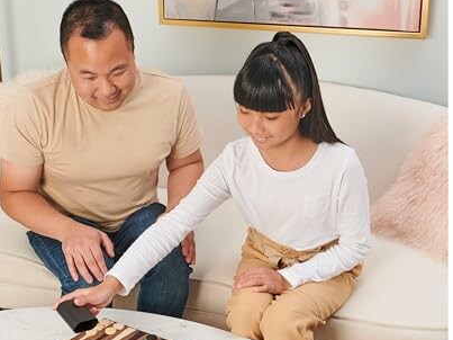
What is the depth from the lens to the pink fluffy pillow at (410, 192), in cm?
235.2
